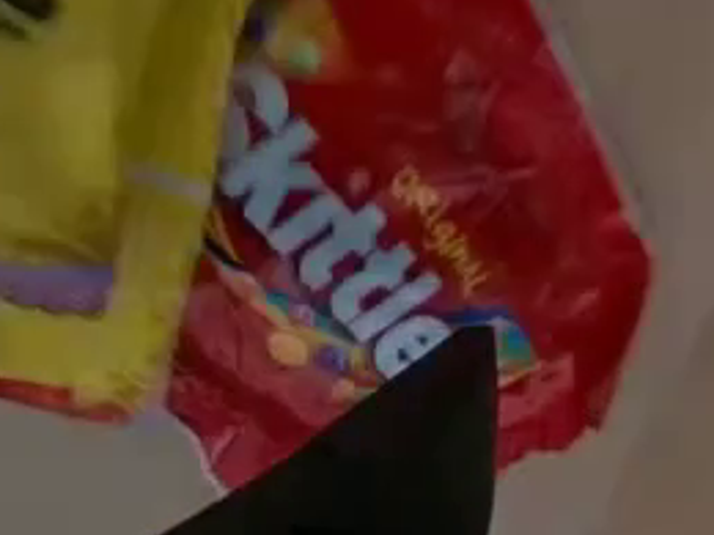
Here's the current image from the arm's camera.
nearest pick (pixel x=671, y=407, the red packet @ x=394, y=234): the red packet @ x=394, y=234
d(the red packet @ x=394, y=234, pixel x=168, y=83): 3.3 cm
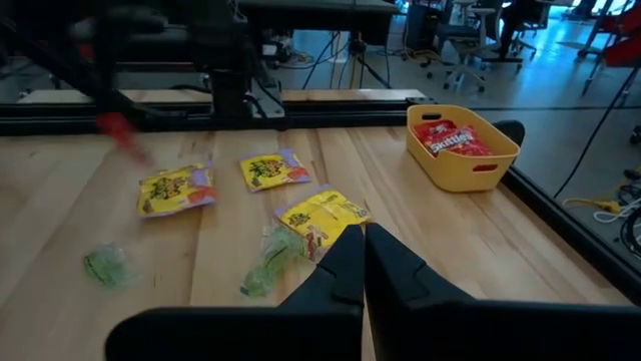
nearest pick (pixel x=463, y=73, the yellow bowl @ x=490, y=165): the yellow bowl @ x=490, y=165
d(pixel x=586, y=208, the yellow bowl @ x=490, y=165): 195.0 cm
